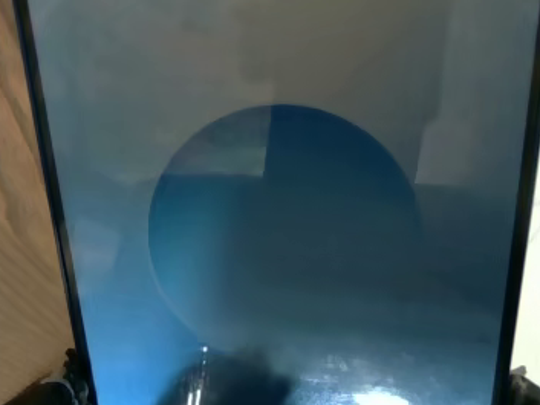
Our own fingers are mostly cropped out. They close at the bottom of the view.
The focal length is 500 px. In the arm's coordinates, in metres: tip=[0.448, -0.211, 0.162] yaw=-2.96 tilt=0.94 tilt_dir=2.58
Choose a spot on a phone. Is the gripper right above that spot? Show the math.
Phone: pixel (286, 95)
Where the gripper would land: (293, 402)
Gap right in the image ~ 0.024 m
Gap up in the image ~ 0.045 m
Image right, in the arm's axes = (cos(yaw), sin(yaw)) = (cos(-2.96), sin(-2.96)) = (-0.984, -0.181)
Image up, in the arm's axes = (-sin(yaw), cos(yaw)) = (0.181, -0.984)
Move = gap right * image right + gap up * image up = 0.024 * (-0.984, -0.181) + 0.045 * (0.181, -0.984) = (-0.015, -0.049) m
New position = tip + move = (0.448, -0.211) + (-0.015, -0.049) = (0.433, -0.260) m
Distance to move = sqrt((-0.015)**2 + (-0.049)**2) = 0.051 m
Lined up (within 0.02 m)? 0.051 >= 0.02, so no
